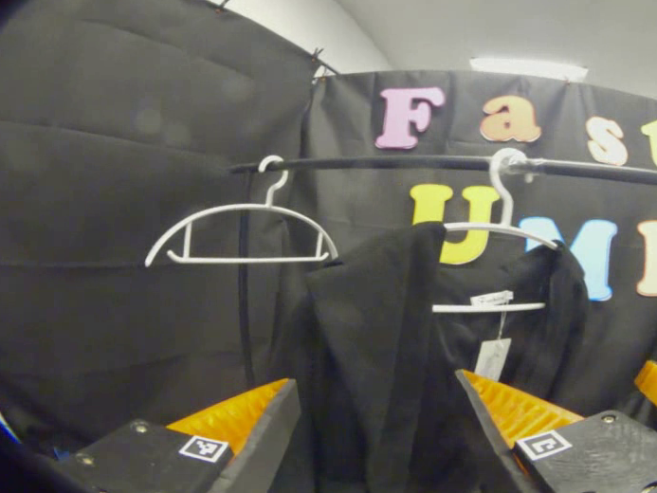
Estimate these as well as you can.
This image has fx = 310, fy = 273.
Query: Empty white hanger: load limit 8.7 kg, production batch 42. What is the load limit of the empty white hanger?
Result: 8.7 kg
Query: please estimate depth for the black rail @ column 619, row 172
Result: 20.4 cm
Query: I'd like to know how much farther the spot at pixel column 548, row 47 is than the paper tag @ column 494, row 356 from where the camera is.
Result: 130.6 cm
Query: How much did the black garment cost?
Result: The photo doesn't show a readable price, so I can't tell what it cost.
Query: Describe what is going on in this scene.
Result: A black garment with a tag hangs on a white hanger from a dark rail, with an empty white hanger to its left. Dark fabric covers the walls behind, decorated with large colorful letters. Two gripper jaws with orange inner parts reach in from the bottom.
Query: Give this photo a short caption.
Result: Black garment and empty hanger on a rail
Query: how far is it the paper tag @ column 494, row 356 to the spot at pixel column 328, row 352
Result: 23.9 cm
